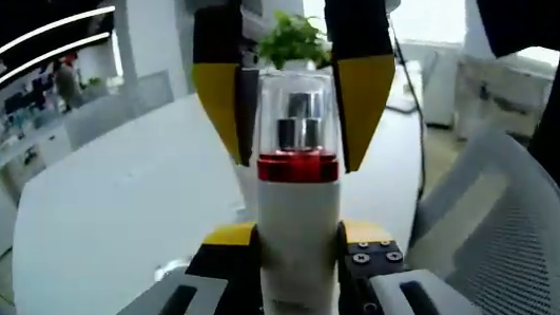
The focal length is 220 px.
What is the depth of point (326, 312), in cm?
9.2
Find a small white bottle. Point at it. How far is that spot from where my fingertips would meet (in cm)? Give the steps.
Where the fingertips would meet: pixel (285, 214), depth: about 12.4 cm
Small white bottle: pixel (296, 191), depth: about 9.2 cm
Ahead = object depth - fingertip depth = 9.2 - 12.4 = -3.2 cm
Right of the fingertips: about 0.5 cm
Down from the fingertips: about -2.3 cm
Distance = sqrt(ahead^2 + right^2 + down^2) = sqrt((-3.2)^2 + 0.5^2 + (-2.3)^2) = 4.0 cm
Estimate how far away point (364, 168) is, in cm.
40.7
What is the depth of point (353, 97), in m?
0.074
